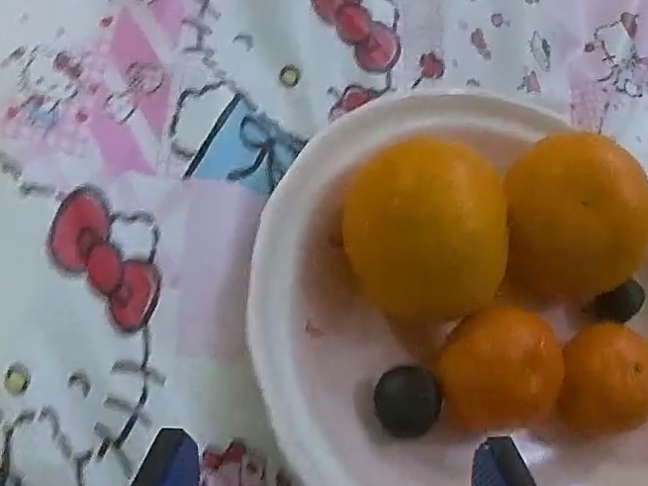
[request] Suppose the small orange fruit @ (x=425, y=236) gets nudged to the left in the picture; would it end up more centred?
[reply] Yes.
[request] Does the dark round fruit @ (x=409, y=401) need a smaller clear spot on the shelf than the small orange fruit @ (x=425, y=236) before the robot sets it down?
[reply] Yes.
[request] Is the small orange fruit @ (x=425, y=236) less likely than the dark round fruit @ (x=409, y=401) to fit entirely within the robot hand?
[reply] Yes.
